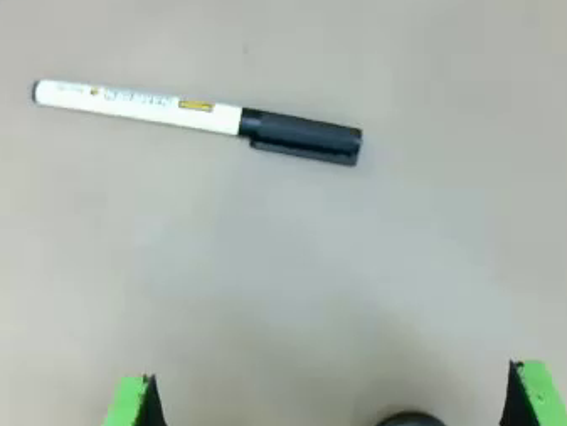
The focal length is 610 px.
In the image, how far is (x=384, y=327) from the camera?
25.1 centimetres

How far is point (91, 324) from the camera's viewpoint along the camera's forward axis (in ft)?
0.78

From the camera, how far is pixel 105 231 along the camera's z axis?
9.61 inches

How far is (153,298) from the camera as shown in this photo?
0.797 feet

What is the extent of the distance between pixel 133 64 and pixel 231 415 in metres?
0.15

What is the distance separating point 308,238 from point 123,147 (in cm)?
8.6

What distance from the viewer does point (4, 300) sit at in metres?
0.24

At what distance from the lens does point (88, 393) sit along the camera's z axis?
9.27 inches

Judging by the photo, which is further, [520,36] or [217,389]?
[520,36]

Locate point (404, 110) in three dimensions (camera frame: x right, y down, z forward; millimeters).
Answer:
(53, -45, 263)

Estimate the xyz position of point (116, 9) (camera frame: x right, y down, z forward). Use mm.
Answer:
(-74, -90, 256)

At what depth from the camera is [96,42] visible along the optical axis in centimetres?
25.3

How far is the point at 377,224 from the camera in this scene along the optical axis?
25.6 centimetres

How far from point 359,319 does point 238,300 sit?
0.05 meters

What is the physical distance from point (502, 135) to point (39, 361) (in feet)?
0.74

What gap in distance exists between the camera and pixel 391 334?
251 mm

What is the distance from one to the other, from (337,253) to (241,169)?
53 millimetres

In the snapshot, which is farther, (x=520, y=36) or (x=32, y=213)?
(x=520, y=36)

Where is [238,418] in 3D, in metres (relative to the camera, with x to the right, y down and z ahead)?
(-0.019, 0.084, 0.240)
